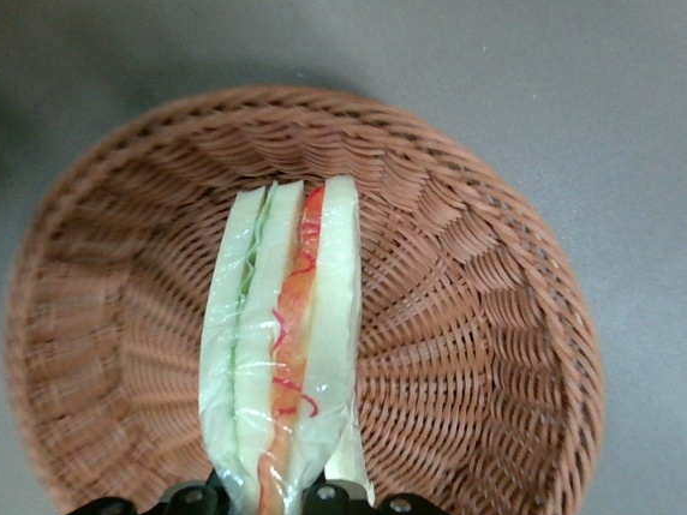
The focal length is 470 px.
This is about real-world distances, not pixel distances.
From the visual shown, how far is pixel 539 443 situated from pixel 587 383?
0.04 m

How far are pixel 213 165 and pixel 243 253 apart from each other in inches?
3.36

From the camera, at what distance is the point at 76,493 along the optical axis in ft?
0.83

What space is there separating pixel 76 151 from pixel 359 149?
0.570ft

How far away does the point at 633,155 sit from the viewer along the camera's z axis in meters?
0.23

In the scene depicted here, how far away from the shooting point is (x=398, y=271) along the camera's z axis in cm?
23.9

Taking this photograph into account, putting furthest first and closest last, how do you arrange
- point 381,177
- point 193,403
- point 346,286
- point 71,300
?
point 193,403 > point 71,300 > point 381,177 > point 346,286

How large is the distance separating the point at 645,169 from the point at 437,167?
11.7cm

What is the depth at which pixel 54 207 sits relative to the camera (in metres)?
0.21

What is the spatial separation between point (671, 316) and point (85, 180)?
292mm

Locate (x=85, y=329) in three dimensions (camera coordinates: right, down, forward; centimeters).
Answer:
(-14.5, 4.1, 25.7)

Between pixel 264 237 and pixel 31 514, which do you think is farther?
pixel 31 514

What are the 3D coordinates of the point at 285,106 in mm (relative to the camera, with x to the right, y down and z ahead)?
(-24, -61, 190)

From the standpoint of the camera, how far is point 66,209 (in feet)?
0.70

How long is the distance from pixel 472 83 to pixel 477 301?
10.8 cm

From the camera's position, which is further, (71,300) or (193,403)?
(193,403)

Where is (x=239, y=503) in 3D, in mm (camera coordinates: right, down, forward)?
(-28, 66, 122)

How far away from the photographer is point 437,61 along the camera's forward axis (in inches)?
9.08

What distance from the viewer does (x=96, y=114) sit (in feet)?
0.85

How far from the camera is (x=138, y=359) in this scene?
271mm

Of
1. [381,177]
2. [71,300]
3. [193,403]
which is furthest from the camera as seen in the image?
[193,403]

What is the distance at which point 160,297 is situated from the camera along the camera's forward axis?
26.0cm

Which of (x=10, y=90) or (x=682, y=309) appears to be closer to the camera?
(x=682, y=309)
